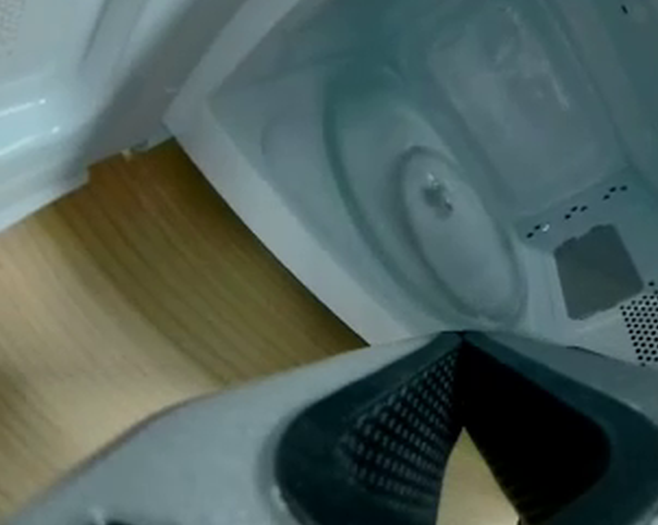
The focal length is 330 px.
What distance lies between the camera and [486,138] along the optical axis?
31.1 cm

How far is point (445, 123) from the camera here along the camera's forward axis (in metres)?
0.319

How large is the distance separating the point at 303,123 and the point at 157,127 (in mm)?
76

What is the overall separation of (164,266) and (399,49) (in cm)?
29.2

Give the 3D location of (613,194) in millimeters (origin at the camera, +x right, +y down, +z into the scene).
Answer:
(292, -58, 254)

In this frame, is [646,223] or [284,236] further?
[646,223]

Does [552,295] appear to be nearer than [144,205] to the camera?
No

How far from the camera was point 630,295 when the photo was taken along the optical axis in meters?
0.188

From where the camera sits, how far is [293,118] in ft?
0.570

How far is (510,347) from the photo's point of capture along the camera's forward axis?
89mm

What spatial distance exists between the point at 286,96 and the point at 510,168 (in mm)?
272

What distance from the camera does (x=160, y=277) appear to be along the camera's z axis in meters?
0.150

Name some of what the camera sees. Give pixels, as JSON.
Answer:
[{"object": "clear glass turntable plate", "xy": [425, 192]}]

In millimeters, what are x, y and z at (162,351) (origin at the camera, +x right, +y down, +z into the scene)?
(-69, 38, 142)

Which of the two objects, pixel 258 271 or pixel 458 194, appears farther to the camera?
pixel 458 194

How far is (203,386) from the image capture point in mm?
148

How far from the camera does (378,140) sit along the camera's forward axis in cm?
24.0
